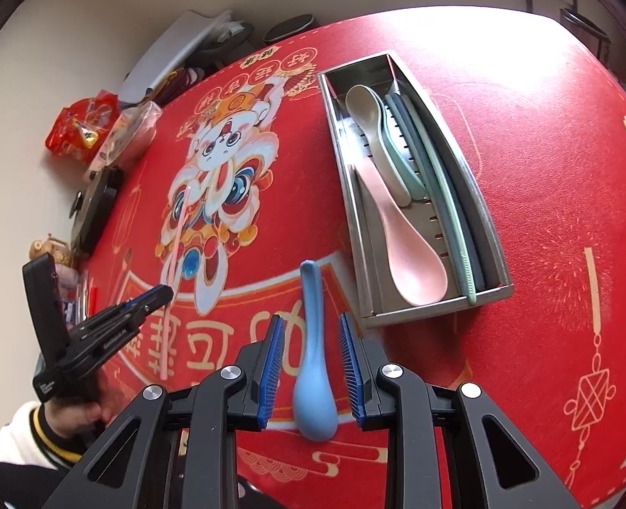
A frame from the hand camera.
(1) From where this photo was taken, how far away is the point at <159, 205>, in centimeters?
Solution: 38.2
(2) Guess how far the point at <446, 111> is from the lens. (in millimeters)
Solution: 216
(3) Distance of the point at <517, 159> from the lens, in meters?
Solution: 0.171
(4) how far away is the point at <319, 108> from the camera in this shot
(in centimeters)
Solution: 29.1
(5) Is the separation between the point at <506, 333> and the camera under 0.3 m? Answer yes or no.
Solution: yes
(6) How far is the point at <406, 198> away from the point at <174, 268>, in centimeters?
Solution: 28.5
